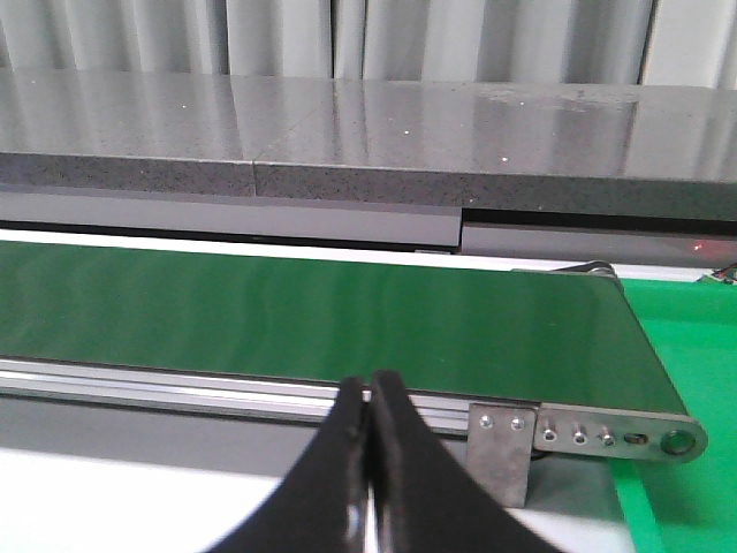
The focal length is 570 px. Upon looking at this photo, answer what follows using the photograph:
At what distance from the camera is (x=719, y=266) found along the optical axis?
593mm

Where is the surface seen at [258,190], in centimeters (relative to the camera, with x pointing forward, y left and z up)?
(61.4, 11.5, 7.8)

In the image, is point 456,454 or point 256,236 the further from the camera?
point 256,236

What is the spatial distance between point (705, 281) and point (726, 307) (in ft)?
0.25

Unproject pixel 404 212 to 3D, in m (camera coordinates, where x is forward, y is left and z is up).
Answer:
(0.616, -0.043, 0.055)

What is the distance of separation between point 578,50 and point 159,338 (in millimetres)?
1051

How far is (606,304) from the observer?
1.270ft

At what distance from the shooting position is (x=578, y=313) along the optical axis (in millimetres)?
376

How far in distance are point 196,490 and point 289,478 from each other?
291 millimetres

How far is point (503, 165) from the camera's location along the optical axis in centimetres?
60.0

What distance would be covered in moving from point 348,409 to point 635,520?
25.0 cm

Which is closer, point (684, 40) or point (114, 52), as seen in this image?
point (684, 40)

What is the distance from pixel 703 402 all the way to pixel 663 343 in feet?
0.24

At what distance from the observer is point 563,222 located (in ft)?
1.99

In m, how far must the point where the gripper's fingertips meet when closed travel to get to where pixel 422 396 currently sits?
0.19

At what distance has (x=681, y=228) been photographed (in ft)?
1.93

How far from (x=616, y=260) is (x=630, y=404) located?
1.148 feet

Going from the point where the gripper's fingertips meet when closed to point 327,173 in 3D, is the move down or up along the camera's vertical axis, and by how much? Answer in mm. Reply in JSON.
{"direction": "up", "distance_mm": 126}

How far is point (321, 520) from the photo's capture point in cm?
6.7

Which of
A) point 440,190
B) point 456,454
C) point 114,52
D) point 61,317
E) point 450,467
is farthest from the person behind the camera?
point 114,52

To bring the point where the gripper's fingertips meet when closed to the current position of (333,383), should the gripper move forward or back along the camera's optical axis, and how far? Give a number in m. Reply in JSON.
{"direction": "forward", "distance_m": 0.195}

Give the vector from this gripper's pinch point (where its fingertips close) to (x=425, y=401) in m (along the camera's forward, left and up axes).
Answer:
(0.188, -0.029, -0.042)

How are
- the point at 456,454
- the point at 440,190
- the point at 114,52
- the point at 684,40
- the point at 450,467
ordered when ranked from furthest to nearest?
the point at 114,52 → the point at 684,40 → the point at 440,190 → the point at 456,454 → the point at 450,467

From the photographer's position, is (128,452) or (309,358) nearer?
(309,358)

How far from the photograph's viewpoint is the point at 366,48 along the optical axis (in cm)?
118.3

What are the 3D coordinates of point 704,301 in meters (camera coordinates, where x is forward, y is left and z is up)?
(0.483, -0.286, -0.032)

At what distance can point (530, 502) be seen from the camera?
32.6 centimetres
